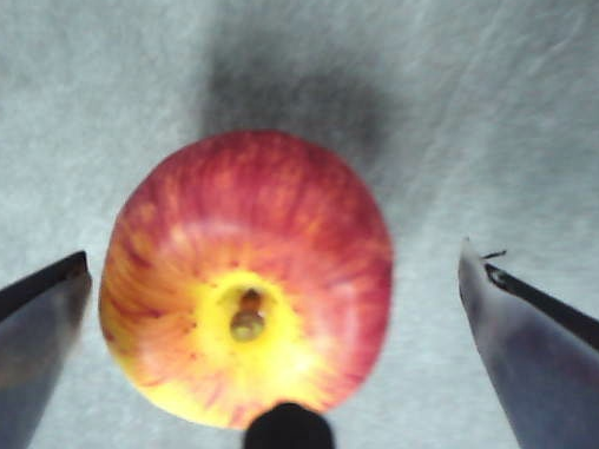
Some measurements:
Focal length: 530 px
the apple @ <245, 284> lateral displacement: Left: 7 mm
